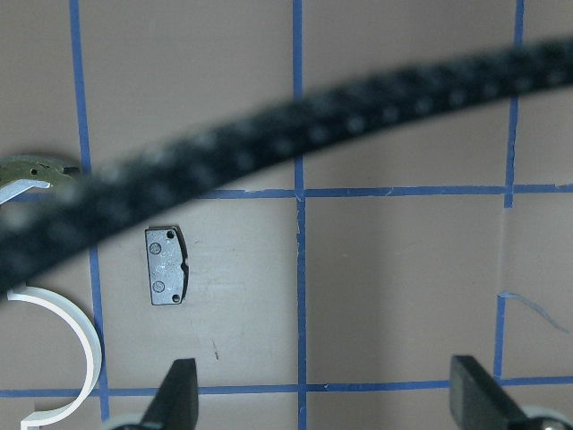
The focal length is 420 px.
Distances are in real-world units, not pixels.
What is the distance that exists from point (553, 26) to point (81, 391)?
2.216 feet

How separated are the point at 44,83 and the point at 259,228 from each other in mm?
284

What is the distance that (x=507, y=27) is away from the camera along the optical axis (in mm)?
457

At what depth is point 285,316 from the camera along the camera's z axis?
19.55 inches

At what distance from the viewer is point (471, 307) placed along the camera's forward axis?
500 mm

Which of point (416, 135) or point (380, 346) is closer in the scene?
point (416, 135)

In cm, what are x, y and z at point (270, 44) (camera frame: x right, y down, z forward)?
(-2.0, -18.8, 45.4)

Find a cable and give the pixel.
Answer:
(295, 125)

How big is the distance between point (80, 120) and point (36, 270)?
363mm

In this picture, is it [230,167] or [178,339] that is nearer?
[230,167]

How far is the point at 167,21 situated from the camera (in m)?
0.448

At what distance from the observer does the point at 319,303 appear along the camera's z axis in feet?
1.623

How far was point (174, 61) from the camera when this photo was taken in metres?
0.454

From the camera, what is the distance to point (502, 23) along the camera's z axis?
1.497ft

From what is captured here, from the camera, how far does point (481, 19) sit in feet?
1.493

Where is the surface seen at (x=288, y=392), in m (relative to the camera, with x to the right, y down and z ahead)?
(0.000, 0.216, 0.510)

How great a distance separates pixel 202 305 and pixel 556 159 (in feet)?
1.461

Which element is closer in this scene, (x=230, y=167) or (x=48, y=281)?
(x=230, y=167)
